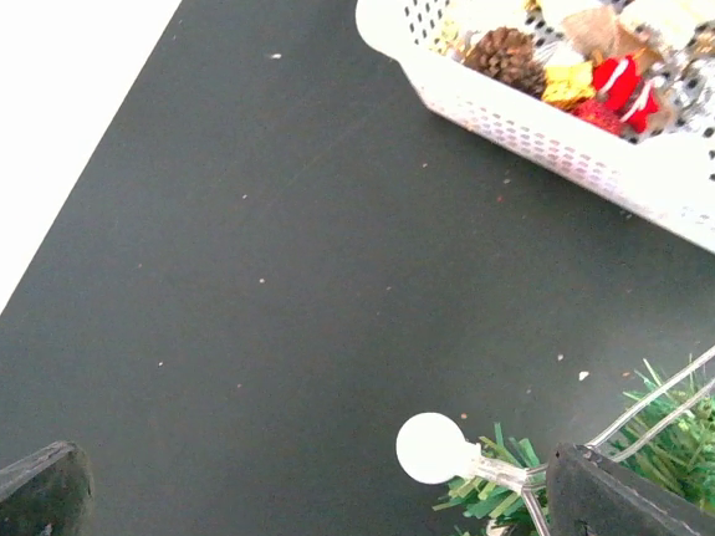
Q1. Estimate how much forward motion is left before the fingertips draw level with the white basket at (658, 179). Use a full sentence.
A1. The remaining forward travel before the fingers are even with the white basket at (658, 179) is 181 mm.

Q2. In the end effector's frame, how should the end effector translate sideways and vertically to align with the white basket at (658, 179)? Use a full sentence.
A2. To line the gripper up with the white basket at (658, 179) in its own frame, it should move 171 mm to the right and 21 mm up.

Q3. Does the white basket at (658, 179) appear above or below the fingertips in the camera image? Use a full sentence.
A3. In the camera image, the white basket at (658, 179) is above the fingertips.

